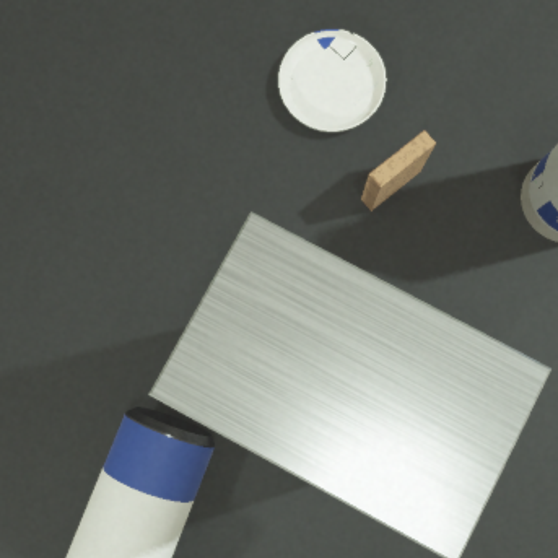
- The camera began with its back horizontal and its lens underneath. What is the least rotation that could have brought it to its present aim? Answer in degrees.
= 10
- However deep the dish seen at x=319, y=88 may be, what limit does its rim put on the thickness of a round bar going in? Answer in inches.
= 2.6
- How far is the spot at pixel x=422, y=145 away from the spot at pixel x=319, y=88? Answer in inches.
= 3.6
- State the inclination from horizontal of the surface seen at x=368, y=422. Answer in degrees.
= 0
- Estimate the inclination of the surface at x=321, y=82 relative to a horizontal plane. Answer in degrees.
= 0
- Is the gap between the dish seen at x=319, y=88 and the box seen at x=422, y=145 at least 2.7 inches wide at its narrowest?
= Nope.
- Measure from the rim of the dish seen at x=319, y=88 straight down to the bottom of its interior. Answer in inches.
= 0.3
